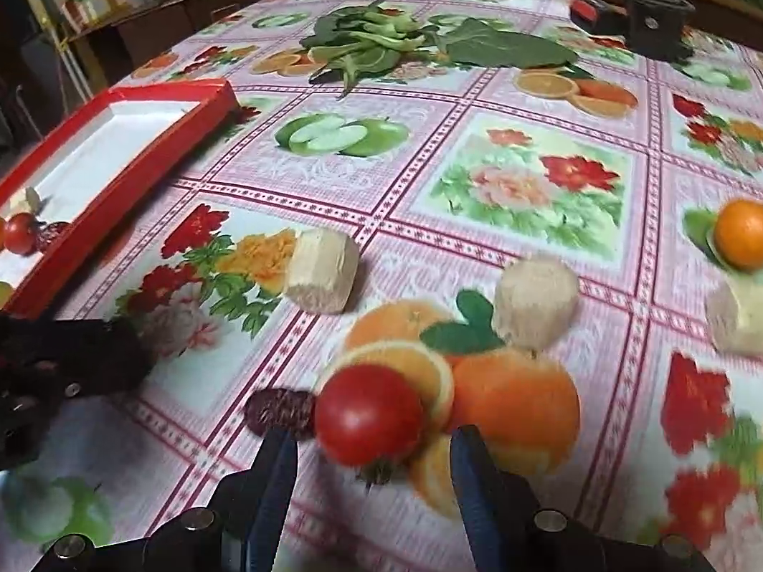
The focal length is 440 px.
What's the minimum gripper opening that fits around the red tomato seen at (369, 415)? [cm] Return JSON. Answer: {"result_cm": 3}
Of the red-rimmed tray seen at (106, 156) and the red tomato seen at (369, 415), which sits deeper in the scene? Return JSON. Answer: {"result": "red-rimmed tray"}
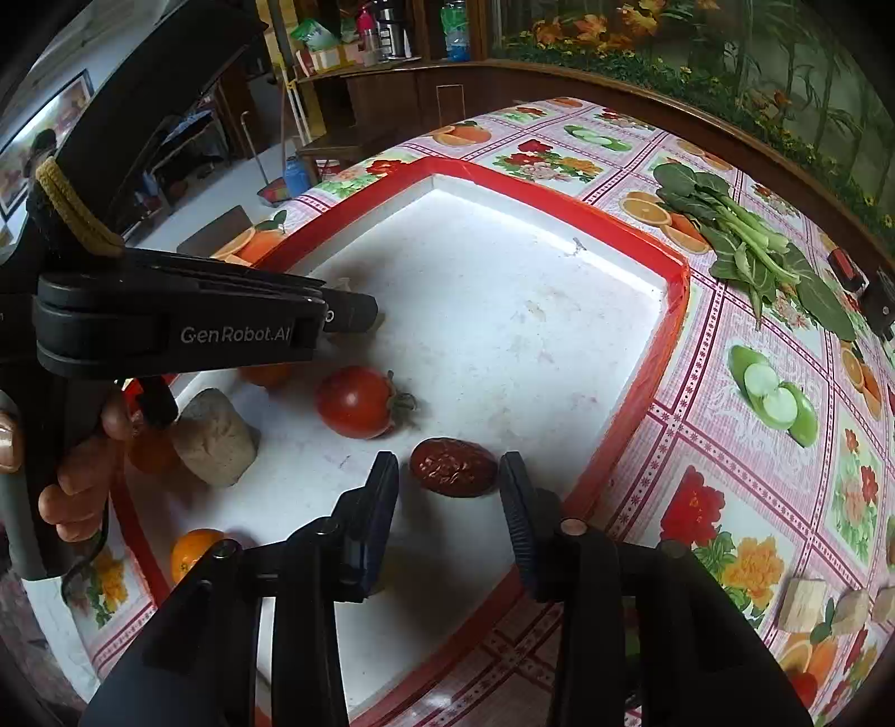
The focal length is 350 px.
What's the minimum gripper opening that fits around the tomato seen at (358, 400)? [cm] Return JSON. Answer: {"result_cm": 3}
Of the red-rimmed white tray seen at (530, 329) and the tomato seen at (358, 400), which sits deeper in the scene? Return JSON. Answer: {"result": "red-rimmed white tray"}
